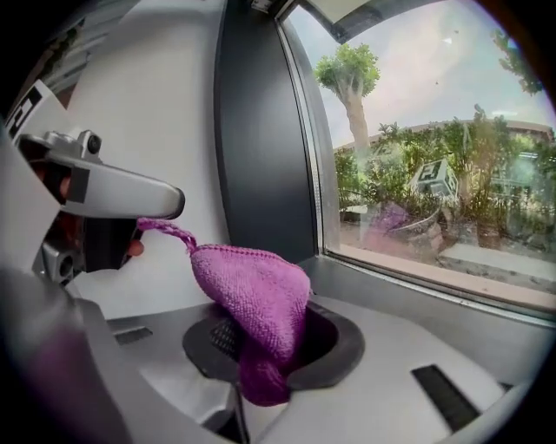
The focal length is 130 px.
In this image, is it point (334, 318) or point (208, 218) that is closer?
point (334, 318)

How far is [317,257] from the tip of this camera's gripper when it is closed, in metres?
0.10

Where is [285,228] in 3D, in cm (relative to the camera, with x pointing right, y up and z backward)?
(1.0, -0.3, -16.3)

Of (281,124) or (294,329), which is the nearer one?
(294,329)

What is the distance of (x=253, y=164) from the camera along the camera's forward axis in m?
0.13

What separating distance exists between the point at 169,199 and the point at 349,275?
18.0 cm

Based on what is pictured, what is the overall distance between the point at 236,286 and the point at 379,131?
22.6 centimetres

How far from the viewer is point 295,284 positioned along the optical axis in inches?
3.26

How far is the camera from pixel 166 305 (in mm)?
131

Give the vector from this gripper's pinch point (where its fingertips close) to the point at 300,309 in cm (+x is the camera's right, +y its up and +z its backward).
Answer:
(2.2, 0.0, 3.1)

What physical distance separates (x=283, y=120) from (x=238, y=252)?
0.554 ft

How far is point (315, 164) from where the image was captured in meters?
0.18

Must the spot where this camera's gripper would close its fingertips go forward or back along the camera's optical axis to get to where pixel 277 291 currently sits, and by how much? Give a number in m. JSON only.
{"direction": "back", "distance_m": 0.030}

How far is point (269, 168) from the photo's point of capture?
14.3cm

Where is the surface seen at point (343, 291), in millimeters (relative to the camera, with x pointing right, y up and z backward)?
(62, -62, -109)

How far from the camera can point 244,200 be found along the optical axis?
0.13 m

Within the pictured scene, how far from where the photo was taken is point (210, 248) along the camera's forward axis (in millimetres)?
83

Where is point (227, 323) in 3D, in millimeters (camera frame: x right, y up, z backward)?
(-29, -57, -63)

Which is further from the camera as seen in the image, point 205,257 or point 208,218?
point 208,218

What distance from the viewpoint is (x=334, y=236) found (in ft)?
0.64

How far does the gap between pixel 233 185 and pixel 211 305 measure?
10.7 centimetres

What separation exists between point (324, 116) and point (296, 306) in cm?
24.2

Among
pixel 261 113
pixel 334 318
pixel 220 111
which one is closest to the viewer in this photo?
pixel 334 318

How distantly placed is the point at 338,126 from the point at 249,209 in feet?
0.58

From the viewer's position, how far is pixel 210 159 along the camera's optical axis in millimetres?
147

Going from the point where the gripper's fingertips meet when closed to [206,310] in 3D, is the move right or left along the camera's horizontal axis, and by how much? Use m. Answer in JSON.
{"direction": "left", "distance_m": 0.037}

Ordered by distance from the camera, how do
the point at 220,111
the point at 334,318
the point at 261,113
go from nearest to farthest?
the point at 334,318, the point at 220,111, the point at 261,113
